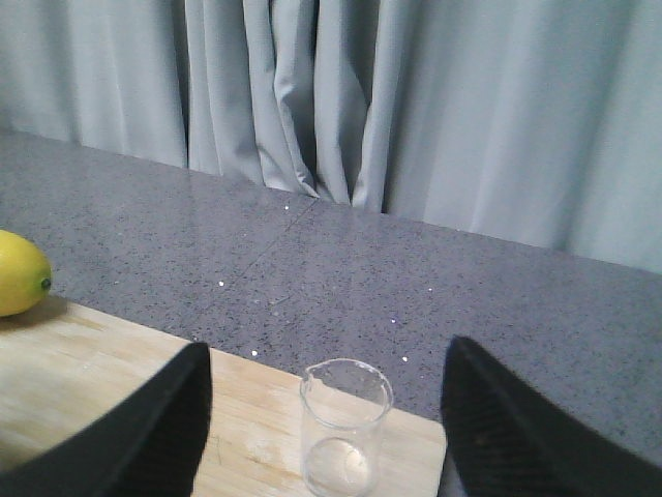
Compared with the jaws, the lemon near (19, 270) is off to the left.
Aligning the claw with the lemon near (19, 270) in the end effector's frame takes 21.8 centimeters to the left and 7.7 centimeters down.
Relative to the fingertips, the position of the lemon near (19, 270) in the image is higher.
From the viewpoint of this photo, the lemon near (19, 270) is 35.8 centimeters away.
